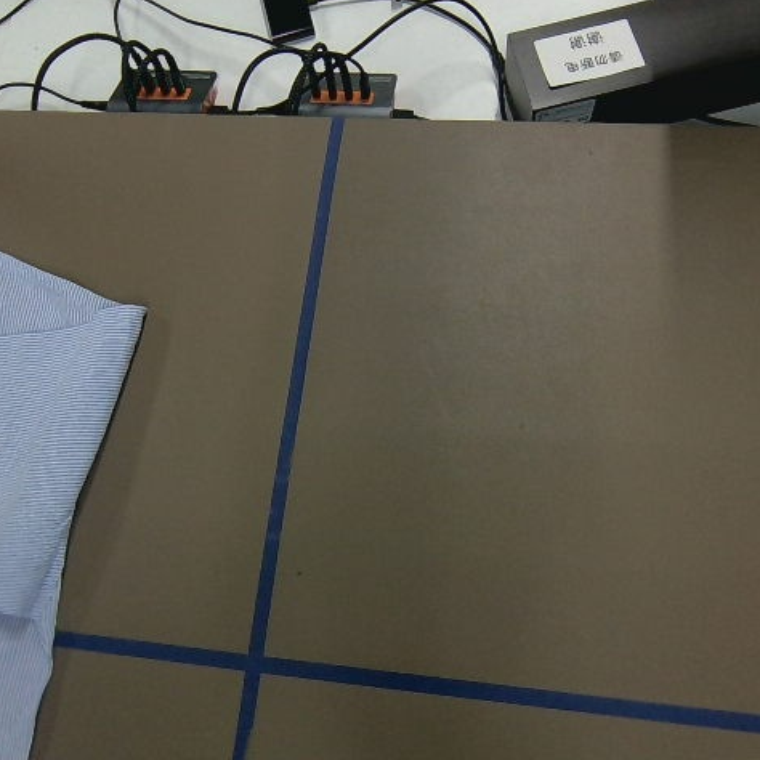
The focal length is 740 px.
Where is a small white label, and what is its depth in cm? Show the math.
Position in the image: (602, 50)
Opposite edges: (543, 65), (635, 42)
Apparent size = sqrt((635 - 543)**2 + (65 - 42)**2) = 95 px
True size ~ 7.7 cm
Depth = focal length * true size / apparent size = 740 * 7.7 / 95 = 60.0 cm
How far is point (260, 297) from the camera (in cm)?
53.8
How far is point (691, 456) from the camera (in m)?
0.473
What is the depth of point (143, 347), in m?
0.536
